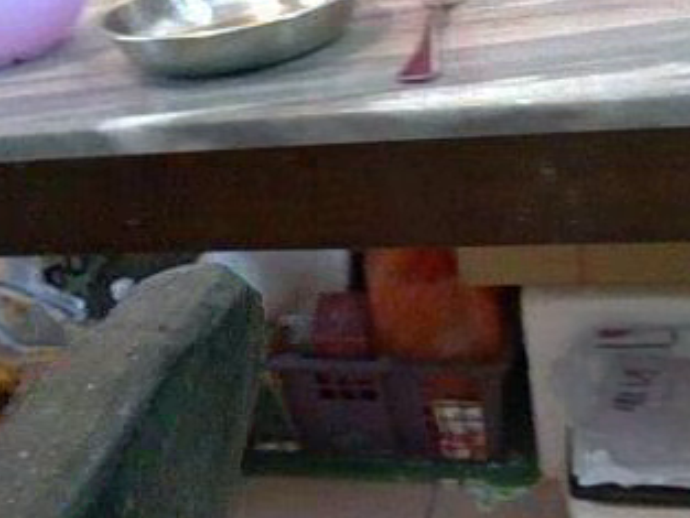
distance from camera to the surface at (144, 20) (metres): 0.55
viewer distance to the surface at (320, 316) (metres): 1.14
nearest to cam (the surface at (640, 325)|the surface at (232, 9)): surface at (232, 9)
the spoon at pixel (428, 34) range from camera (metres): 0.49
far object the surface at (591, 139) vs the surface at (168, 157): surface at (168, 157)
distance camera to the surface at (457, 23) (metres): 0.51
the spoon at pixel (428, 34) → the surface at (168, 157) length (metres): 0.15
est. distance the surface at (320, 316) to the surface at (640, 325) (metres): 0.40
